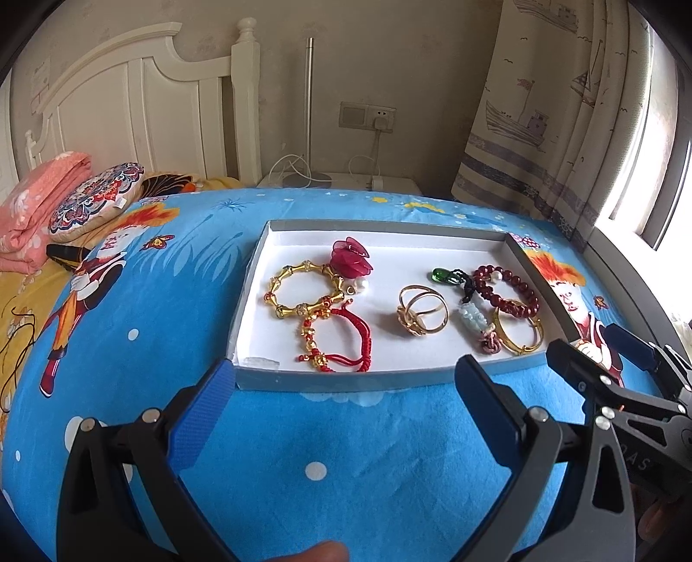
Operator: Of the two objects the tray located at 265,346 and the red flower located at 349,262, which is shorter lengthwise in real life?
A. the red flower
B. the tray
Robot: A. the red flower
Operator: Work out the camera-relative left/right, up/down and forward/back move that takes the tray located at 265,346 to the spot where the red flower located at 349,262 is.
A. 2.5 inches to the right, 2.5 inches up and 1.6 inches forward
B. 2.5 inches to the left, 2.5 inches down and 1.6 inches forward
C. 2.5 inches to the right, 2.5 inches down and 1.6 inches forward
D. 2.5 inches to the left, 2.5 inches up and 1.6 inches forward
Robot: A. 2.5 inches to the right, 2.5 inches up and 1.6 inches forward
